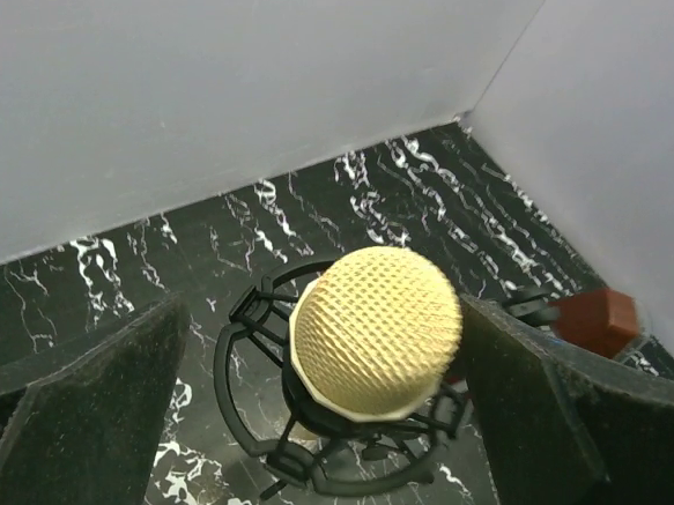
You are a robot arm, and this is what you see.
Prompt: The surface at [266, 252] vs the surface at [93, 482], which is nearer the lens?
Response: Of the surface at [266, 252] and the surface at [93, 482], the lower depth value goes to the surface at [93, 482].

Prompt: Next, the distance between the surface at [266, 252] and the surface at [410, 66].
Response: As the crow flies, the surface at [266, 252] to the surface at [410, 66] is 30.5 cm.

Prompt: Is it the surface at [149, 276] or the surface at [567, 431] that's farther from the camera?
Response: Between the surface at [149, 276] and the surface at [567, 431], the more distant from the lens is the surface at [149, 276].

